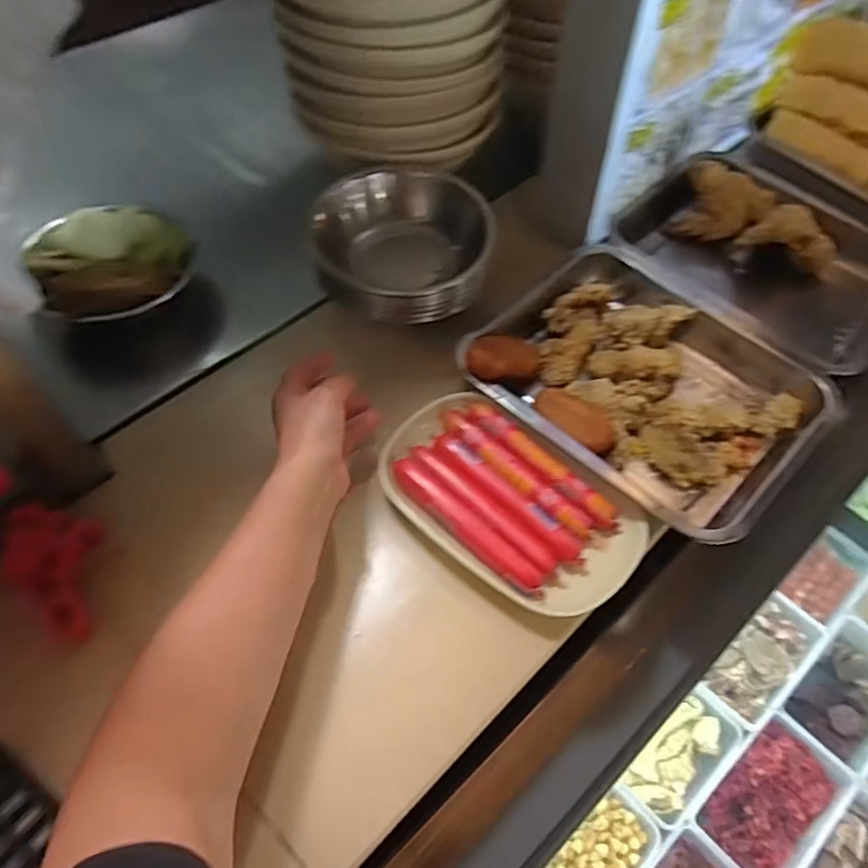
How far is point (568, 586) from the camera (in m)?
0.49
